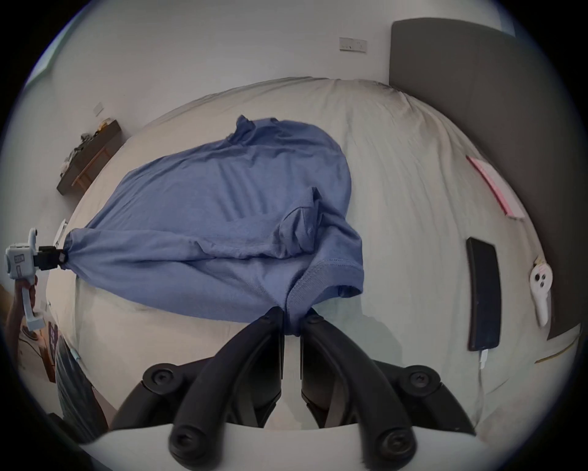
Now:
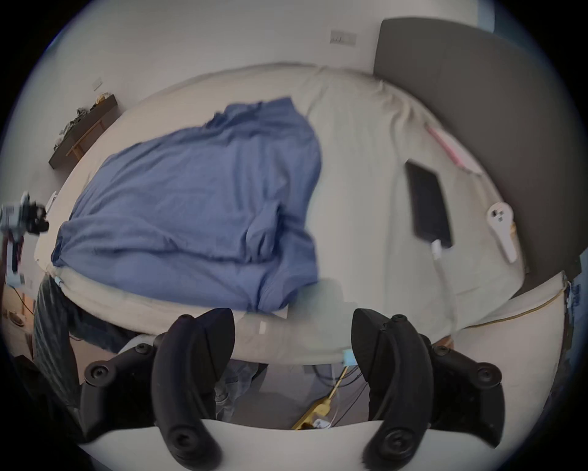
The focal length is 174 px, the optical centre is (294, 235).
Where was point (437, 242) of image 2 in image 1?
[486, 351]
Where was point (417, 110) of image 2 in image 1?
[453, 131]
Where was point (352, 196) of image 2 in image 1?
[416, 325]
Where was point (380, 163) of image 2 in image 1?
[445, 252]
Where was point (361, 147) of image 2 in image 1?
[422, 224]
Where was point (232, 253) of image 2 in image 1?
moved
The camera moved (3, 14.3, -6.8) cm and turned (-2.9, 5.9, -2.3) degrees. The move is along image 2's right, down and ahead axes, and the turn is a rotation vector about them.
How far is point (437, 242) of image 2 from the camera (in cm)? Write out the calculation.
In image 1: (486, 351)
Lens distortion: too large to triangulate
Estimated depth ~ 19.1 cm
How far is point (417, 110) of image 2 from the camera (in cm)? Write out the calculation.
In image 1: (453, 131)
Lens distortion: too large to triangulate
Estimated depth ~ 44.9 cm
